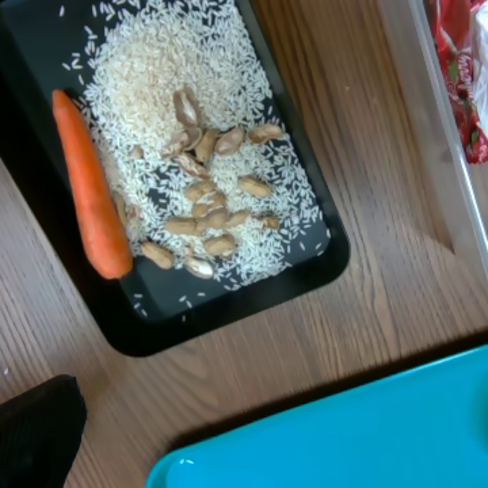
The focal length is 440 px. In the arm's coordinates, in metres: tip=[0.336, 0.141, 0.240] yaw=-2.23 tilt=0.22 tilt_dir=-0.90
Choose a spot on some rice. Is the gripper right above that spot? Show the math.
Rice: pixel (176, 46)
Going straight down, the gripper lands at: (276, 213)
Gap right in the picture ≈ -0.068 m
Gap up in the picture ≈ 0.116 m
Picture right, in the arm's axes = (cos(yaw), sin(yaw)) = (cos(-2.23), sin(-2.23)) = (-0.612, -0.790)
Picture up, in the arm's axes = (-sin(yaw), cos(yaw)) = (0.790, -0.612)
Move = gap right × picture right + gap up × picture up = -0.068 × (-0.612, -0.790) + 0.116 × (0.790, -0.612) = (0.133, -0.017) m
Goal = tip + move = (0.336, 0.141) + (0.133, -0.017) = (0.469, 0.124) m
Length of the move = √(0.133² + (-0.017)²) = 0.134 m
Lined up (within 0.02 m)? 0.134 ≥ 0.02, so no
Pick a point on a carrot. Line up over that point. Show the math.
Carrot: pixel (100, 228)
Going straight down, the gripper lands at: (276, 213)
Gap right in the picture ≈ -0.124 m
Gap up in the picture ≈ -0.007 m
Picture right, in the arm's axes = (cos(yaw), sin(yaw)) = (cos(-2.23), sin(-2.23)) = (-0.612, -0.790)
Picture up, in the arm's axes = (-sin(yaw), cos(yaw)) = (0.790, -0.612)
Move = gap right × picture right + gap up × picture up = -0.124 × (-0.612, -0.790) + (-0.007) × (0.790, -0.612) = (0.070, 0.102) m
Goal = tip + move = (0.336, 0.141) + (0.070, 0.102) = (0.406, 0.243) m
Length of the move = √(0.070² + 0.102²) = 0.124 m
Already lined up (within 0.02 m)? 0.124 ≥ 0.02, so no
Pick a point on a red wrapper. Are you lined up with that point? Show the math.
Red wrapper: pixel (457, 69)
Going straight down, the gripper lands at: (276, 213)
Gap right in the picture ≈ 0.111 m
Gap up in the picture ≈ 0.097 m
Picture right, in the arm's axes = (cos(yaw), sin(yaw)) = (cos(-2.23), sin(-2.23)) = (-0.612, -0.790)
Picture up, in the arm's axes = (-sin(yaw), cos(yaw)) = (0.790, -0.612)
Move = gap right × picture right + gap up × picture up = 0.111 × (-0.612, -0.790) + 0.097 × (0.790, -0.612) = (0.009, -0.147) m
Goal = tip + move = (0.336, 0.141) + (0.009, -0.147) = (0.345, -0.006) m
Length of the move = √(0.009² + (-0.147)²) = 0.147 m
Lined up (within 0.02 m)? 0.147 ≥ 0.02, so no
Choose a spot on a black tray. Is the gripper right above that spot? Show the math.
Black tray: pixel (8, 95)
Going straight down, the gripper lands at: (276, 213)
Gap right in the picture ≈ -0.185 m
Gap up in the picture ≈ 0.083 m
Picture right, in the arm's axes = (cos(yaw), sin(yaw)) = (cos(-2.23), sin(-2.23)) = (-0.612, -0.790)
Picture up, in the arm's axes = (-sin(yaw), cos(yaw)) = (0.790, -0.612)
Move = gap right × picture right + gap up × picture up = -0.185 × (-0.612, -0.790) + 0.083 × (0.790, -0.612) = (0.179, 0.095) m
Goal = tip + move = (0.336, 0.141) + (0.179, 0.095) = (0.515, 0.236) m
Length of the move = √(0.179² + 0.095²) = 0.203 m
Lined up (within 0.02 m)? 0.203 ≥ 0.02, so no
